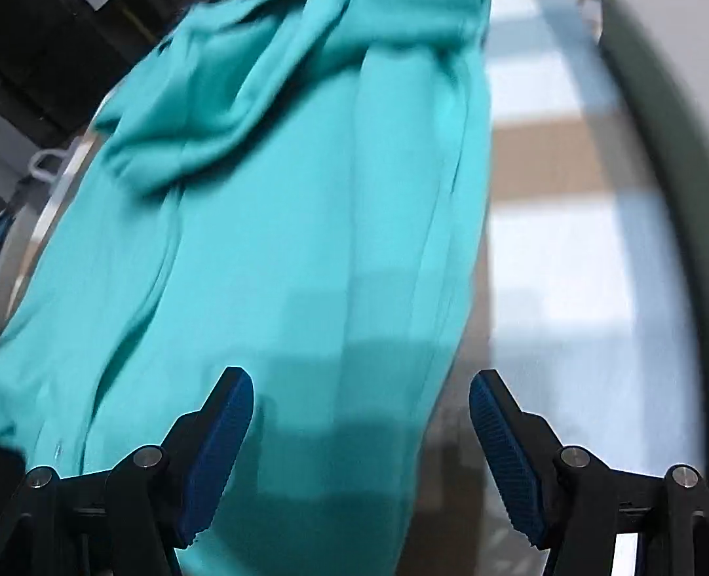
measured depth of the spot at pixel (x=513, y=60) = 21.2 cm
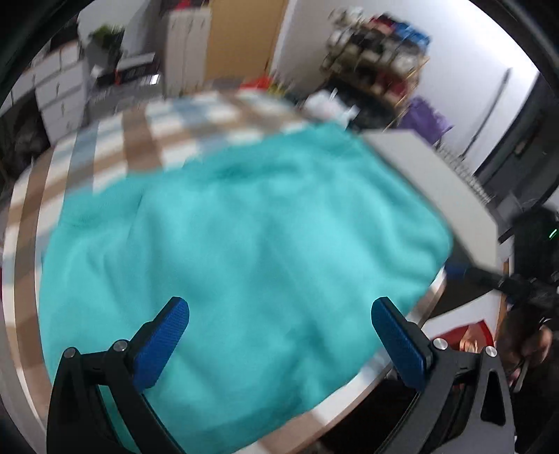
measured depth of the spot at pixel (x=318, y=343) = 15.6 cm
